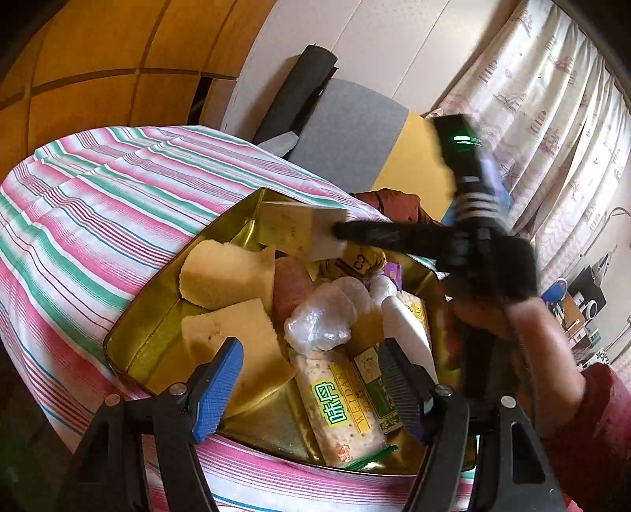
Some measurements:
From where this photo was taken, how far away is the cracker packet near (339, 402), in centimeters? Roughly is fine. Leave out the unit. 15
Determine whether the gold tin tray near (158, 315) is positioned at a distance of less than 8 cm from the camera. No
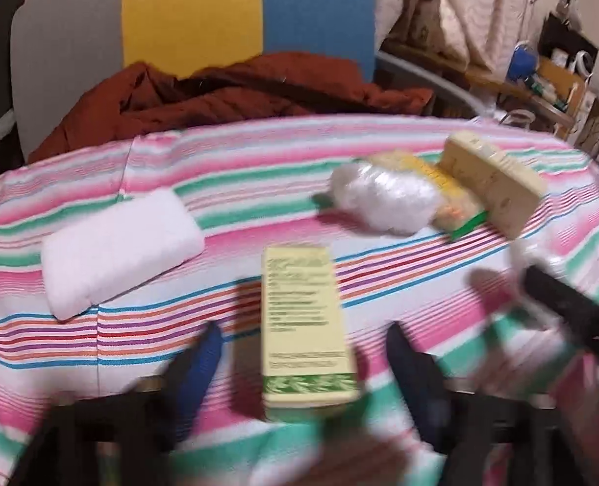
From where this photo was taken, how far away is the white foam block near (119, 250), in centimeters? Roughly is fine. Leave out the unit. 14
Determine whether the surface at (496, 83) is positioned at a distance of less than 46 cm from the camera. No
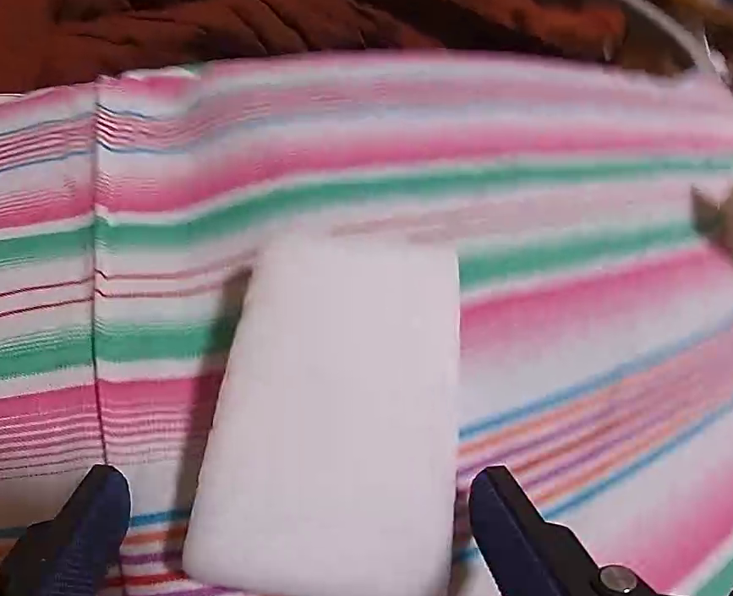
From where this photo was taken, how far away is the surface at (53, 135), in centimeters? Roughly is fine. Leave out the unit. 19
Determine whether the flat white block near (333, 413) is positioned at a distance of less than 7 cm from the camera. No
